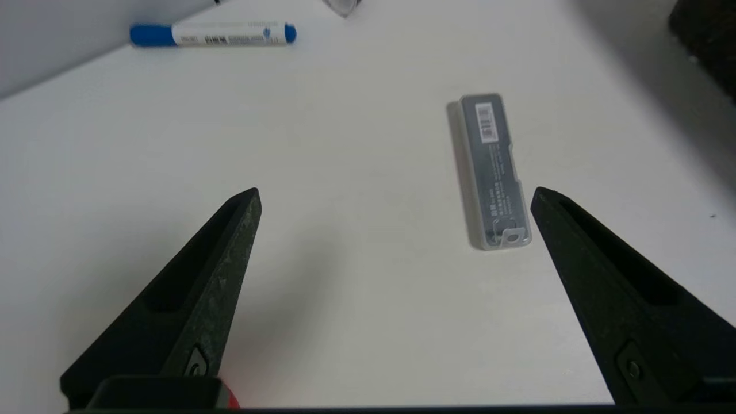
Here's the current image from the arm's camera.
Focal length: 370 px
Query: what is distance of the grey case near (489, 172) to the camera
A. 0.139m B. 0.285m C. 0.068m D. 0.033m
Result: B
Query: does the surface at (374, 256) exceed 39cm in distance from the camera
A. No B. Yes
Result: A
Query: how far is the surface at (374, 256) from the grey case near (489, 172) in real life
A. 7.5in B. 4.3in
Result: B
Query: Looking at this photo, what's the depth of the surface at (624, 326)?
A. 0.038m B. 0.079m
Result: B
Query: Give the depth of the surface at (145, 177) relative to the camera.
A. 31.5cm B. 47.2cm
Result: A
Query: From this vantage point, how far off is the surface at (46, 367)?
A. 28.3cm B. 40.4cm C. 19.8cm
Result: A
